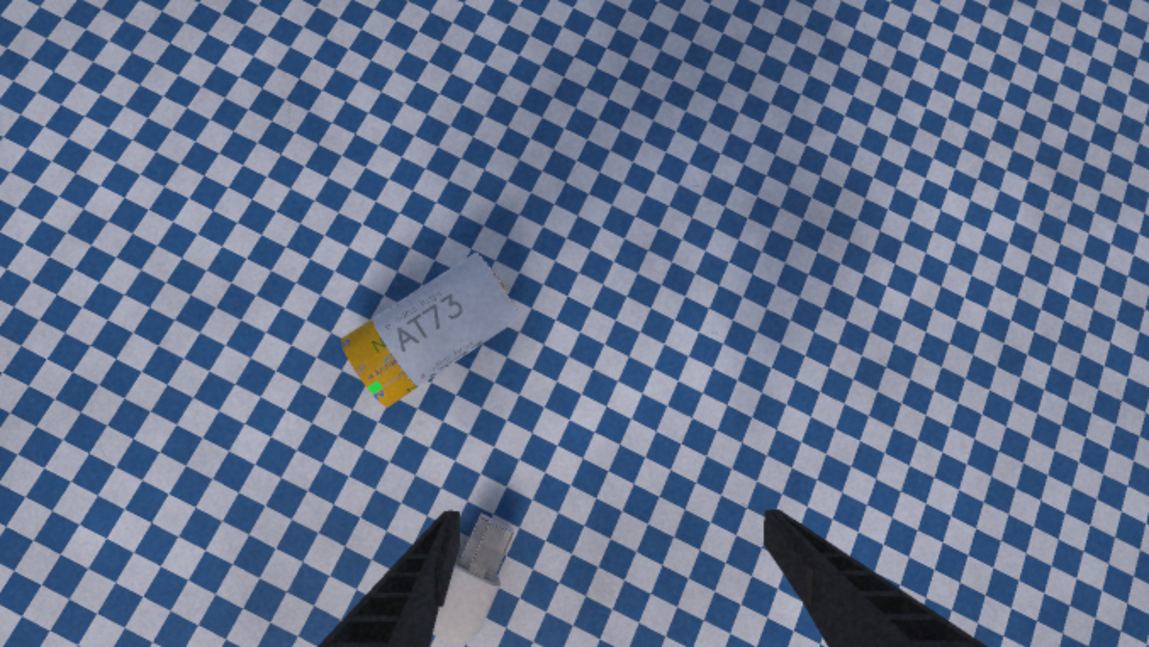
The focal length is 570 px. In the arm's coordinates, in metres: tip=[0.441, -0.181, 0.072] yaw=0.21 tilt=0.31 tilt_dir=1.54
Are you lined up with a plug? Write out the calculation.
Plug: pixel (474, 583)
Where the gripper would land: (593, 505)
Offset right in the image ≈ -0.038 m
Offset up in the image ≈ -0.020 m
Image right, in the arm's axes = (cos(yaw), sin(yaw)) = (cos(0.21), sin(0.21)) = (0.978, 0.208)
Image up, in the arm's axes = (-sin(yaw), cos(yaw)) = (-0.208, 0.978)
Move = offset right × image right + offset up × image up = -0.038 × (0.978, 0.208) + (-0.020) × (-0.208, 0.978) = (-0.033, -0.027) m
Goal = tip + move = (0.441, -0.181) + (-0.033, -0.027) = (0.408, -0.208) m
Length of the move = √((-0.033)² + (-0.027)²) = 0.043 m
Lined up (within 0.02 m)? 0.043 ≥ 0.02, so no
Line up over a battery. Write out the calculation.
Battery: pixel (430, 330)
Where the gripper would land: (593, 505)
Offset right in the image ≈ -0.053 m
Offset up in the image ≈ 0.055 m
Image right, in the arm's axes = (cos(yaw), sin(yaw)) = (cos(0.21), sin(0.21)) = (0.978, 0.208)
Image up, in the arm's axes = (-sin(yaw), cos(yaw)) = (-0.208, 0.978)
Move = offset right × image right + offset up × image up = -0.053 × (0.978, 0.208) + 0.055 × (-0.208, 0.978) = (-0.063, 0.043) m
Goal = tip + move = (0.441, -0.181) + (-0.063, 0.043) = (0.378, -0.138) m
Length of the move = √((-0.063)² + 0.043²) = 0.076 m
Lined up already (within 0.02 m)? 0.076 ≥ 0.02, so no
